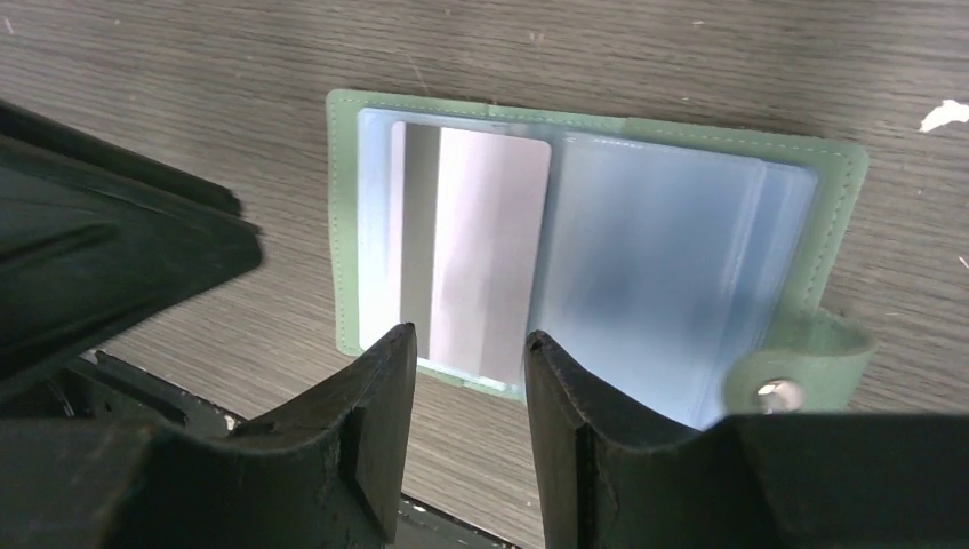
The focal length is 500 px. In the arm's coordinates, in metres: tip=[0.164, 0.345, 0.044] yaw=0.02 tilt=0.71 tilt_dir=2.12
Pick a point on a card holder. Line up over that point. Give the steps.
Card holder: at (695, 222)
Where the gripper would land: (502, 311)
Error right in the picture ~ 0.059 m
Error up in the picture ~ 0.036 m
Picture right, in the arm's axes = (cos(yaw), sin(yaw)) = (cos(0.02), sin(0.02)) = (1.000, 0.020)
Picture up, in the arm's axes = (-sin(yaw), cos(yaw)) = (-0.020, 1.000)
Move = error right * picture right + error up * picture up = 0.059 * (1.000, 0.020) + 0.036 * (-0.020, 1.000) = (0.058, 0.037) m
Goal = tip + move = (0.164, 0.345) + (0.058, 0.037) = (0.222, 0.382) m
Distance to move = sqrt(0.058**2 + 0.037**2) = 0.069 m
Already lined up (within 0.02 m)? 0.069 >= 0.02, so no
